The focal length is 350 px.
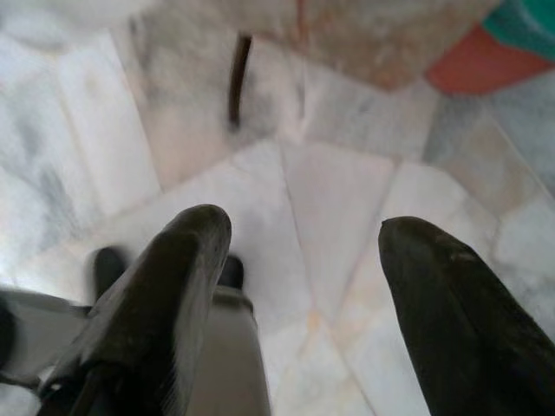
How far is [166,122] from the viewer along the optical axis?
0.65 m

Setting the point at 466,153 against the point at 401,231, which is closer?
the point at 401,231

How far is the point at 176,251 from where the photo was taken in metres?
0.07

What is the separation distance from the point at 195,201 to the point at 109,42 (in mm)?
336

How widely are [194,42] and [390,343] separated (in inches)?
26.67

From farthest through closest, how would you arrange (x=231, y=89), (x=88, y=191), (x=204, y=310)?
(x=88, y=191) > (x=231, y=89) > (x=204, y=310)

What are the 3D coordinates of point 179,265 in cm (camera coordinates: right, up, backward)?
(-1.8, -1.2, -6.6)

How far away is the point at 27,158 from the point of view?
0.63 metres

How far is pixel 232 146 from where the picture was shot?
652 mm

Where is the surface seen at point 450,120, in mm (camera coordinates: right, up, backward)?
(353, 164, -678)

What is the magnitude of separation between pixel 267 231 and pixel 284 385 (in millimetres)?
287

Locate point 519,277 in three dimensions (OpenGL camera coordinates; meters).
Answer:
(0.490, -0.146, -0.677)

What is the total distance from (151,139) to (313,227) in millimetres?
343

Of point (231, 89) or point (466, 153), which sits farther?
point (466, 153)

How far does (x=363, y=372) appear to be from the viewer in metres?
0.65

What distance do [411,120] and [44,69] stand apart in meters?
0.69

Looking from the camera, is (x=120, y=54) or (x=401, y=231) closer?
(x=401, y=231)

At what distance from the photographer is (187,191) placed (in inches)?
25.42

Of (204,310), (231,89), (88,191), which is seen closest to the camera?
(204,310)

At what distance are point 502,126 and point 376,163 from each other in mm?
273

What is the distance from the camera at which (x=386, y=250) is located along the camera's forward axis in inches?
3.92

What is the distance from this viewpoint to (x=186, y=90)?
2.132 feet

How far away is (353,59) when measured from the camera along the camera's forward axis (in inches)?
14.58
